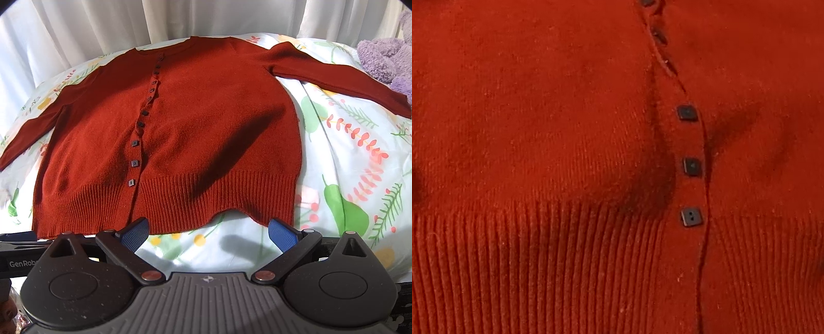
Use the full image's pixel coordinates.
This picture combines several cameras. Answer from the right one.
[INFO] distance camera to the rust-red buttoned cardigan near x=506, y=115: 0.234 metres
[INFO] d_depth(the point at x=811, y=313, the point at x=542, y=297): 0.032 metres
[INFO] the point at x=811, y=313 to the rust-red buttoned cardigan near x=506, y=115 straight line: 0.186 metres
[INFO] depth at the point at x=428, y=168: 0.205 metres
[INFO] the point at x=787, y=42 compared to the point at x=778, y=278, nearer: The point at x=778, y=278
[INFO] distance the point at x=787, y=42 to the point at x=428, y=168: 0.276 metres
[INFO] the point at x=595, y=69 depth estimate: 0.264 metres
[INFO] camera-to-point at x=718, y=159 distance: 0.255 metres
